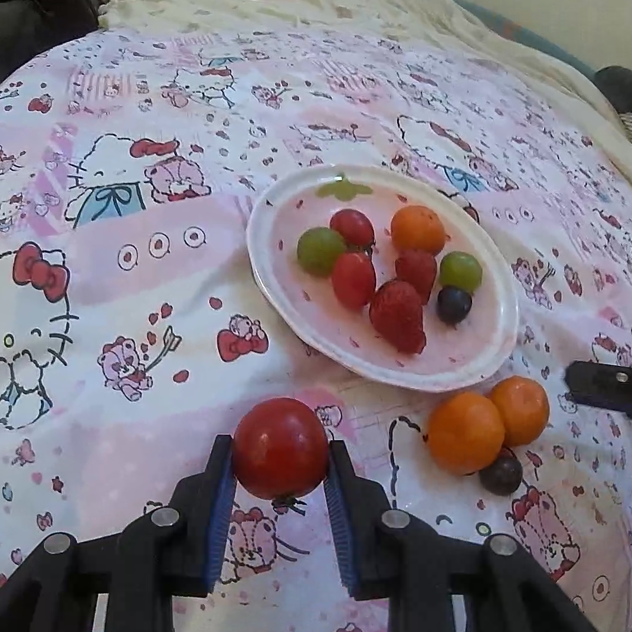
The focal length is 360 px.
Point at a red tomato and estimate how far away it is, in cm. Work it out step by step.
Pixel: (281, 446)
Edge pixels: (277, 397), (282, 497)
Apparent size = sqrt((282 - 277)**2 + (497 - 397)**2) = 100 px
Physical size ~ 3.1 cm
Distance from the camera = focal length * physical size / apparent size = 360 * 3.1 / 100 = 11.2 cm
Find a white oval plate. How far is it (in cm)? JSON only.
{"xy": [461, 355], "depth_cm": 21.0}
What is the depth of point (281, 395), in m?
0.183
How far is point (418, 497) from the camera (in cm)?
17.0
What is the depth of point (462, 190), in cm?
28.4
